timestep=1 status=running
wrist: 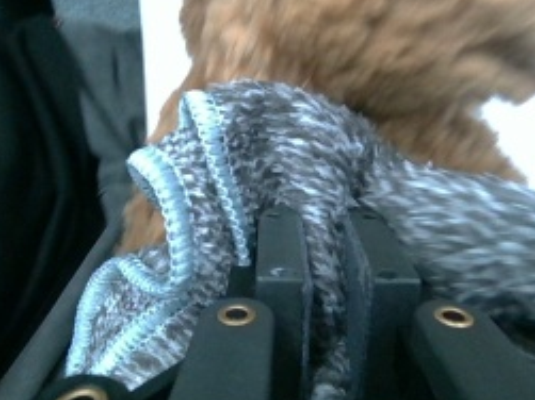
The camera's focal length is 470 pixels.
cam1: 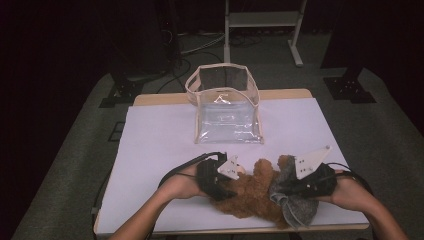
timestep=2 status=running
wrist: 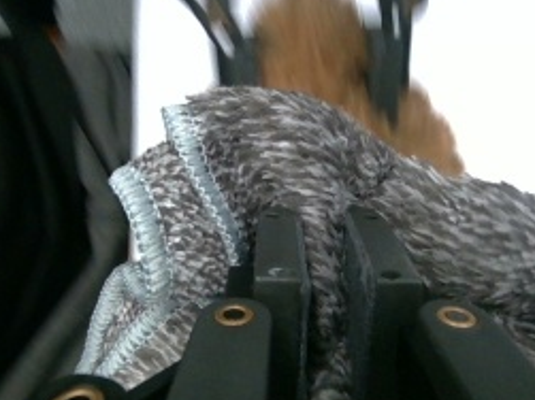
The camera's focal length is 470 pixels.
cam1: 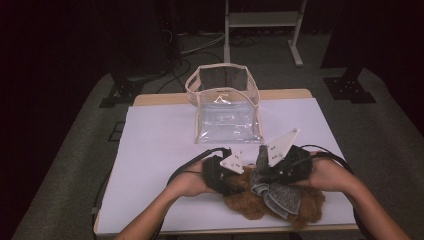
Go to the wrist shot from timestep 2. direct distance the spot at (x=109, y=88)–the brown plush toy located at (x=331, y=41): 29 centimetres
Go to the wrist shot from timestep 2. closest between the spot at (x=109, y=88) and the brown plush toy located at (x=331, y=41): the brown plush toy located at (x=331, y=41)
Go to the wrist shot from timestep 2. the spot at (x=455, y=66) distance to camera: 29 centimetres
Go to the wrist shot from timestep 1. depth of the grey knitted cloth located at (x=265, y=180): 11 centimetres
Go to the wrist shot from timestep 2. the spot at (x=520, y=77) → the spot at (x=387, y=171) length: 22 centimetres
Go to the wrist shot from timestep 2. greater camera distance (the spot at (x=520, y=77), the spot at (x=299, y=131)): the spot at (x=520, y=77)
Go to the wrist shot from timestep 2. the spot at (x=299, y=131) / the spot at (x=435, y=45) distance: 23 centimetres
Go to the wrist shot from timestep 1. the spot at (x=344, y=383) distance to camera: 8 centimetres
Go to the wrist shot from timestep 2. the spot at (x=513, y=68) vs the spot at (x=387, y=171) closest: the spot at (x=387, y=171)
